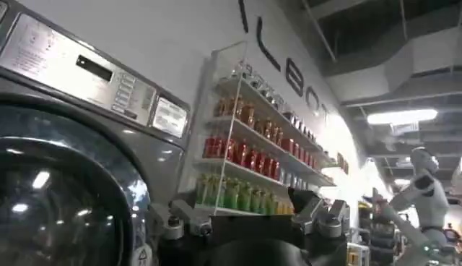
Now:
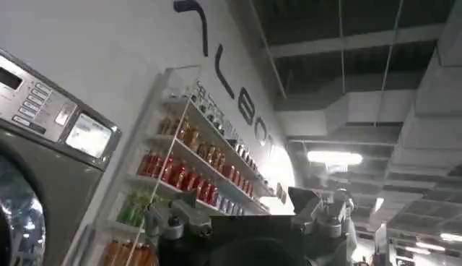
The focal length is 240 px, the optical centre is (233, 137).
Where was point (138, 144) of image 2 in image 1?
[199, 129]
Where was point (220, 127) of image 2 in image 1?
[273, 101]
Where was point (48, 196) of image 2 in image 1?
[148, 175]
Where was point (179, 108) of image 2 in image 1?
[231, 88]
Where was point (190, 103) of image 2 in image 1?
[242, 80]
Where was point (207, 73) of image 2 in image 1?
[251, 49]
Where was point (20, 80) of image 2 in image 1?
[111, 72]
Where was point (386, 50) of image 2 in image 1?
out of view
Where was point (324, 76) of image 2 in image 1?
[378, 27]
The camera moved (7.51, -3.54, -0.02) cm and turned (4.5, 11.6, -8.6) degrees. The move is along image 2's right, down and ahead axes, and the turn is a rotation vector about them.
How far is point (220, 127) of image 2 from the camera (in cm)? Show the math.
In image 1: (273, 101)
Lens distortion: small
Corrected for the turn = (273, 101) rotated by (-4.5, -11.6, 8.6) degrees = (227, 123)
Shift in x = 227 - 220 = 7 px, too small to triangulate
Estimated depth ≈ 227.5 cm
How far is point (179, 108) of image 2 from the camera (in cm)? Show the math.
In image 1: (231, 88)
Lens distortion: small
Corrected for the turn = (231, 88) rotated by (-4.5, -11.6, 8.6) degrees = (188, 103)
Shift in x = 188 - 179 = 9 px, too small to triangulate
Estimated depth ≈ 183.5 cm
